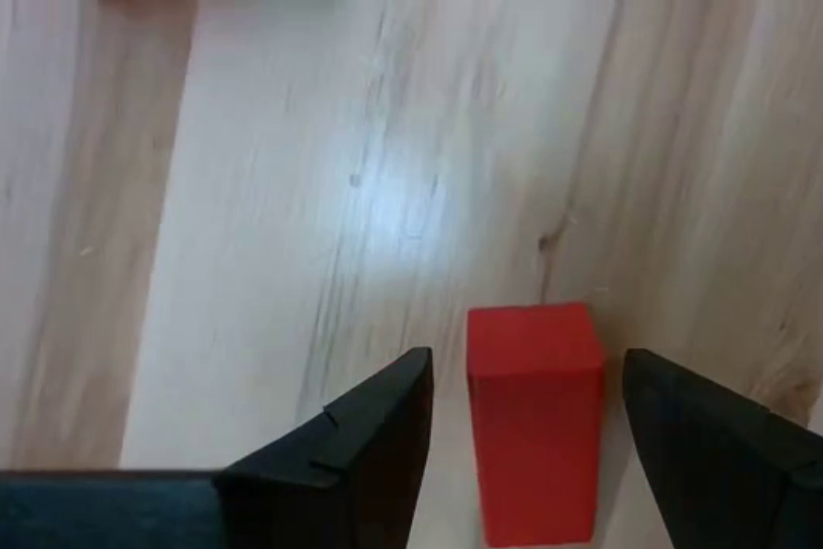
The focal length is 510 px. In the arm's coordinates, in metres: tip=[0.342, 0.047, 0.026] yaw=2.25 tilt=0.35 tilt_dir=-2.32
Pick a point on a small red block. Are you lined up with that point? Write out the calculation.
Small red block: at (531, 408)
Where the gripper would land: (534, 372)
Gap right in the picture ~ -0.001 m
Gap up in the picture ~ -0.009 m
Picture right, in the arm's axes = (cos(yaw), sin(yaw)) = (cos(2.25), sin(2.25)) = (-0.628, 0.778)
Picture up, in the arm's axes = (-sin(yaw), cos(yaw)) = (-0.778, -0.628)
Move = gap right * picture right + gap up * picture up = -0.001 * (-0.628, 0.778) + (-0.009) * (-0.778, -0.628) = (0.008, 0.005) m
New position = tip + move = (0.342, 0.047) + (0.008, 0.005) = (0.350, 0.052) m
Length of the move = sqrt(0.008**2 + 0.005**2) = 0.009 m
Lined up (within 0.02 m)? 0.009 < 0.02, so yes
